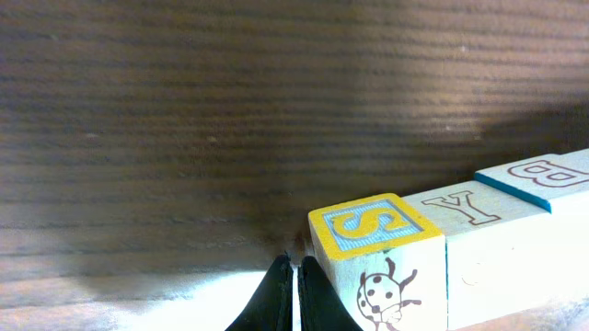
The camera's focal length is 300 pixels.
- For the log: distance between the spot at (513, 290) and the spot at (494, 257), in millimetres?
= 16
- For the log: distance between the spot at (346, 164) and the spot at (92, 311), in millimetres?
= 91
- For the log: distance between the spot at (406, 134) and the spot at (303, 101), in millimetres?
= 38
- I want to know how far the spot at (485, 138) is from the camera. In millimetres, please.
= 108
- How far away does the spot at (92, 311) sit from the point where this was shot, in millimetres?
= 90
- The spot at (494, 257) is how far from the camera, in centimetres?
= 8.4
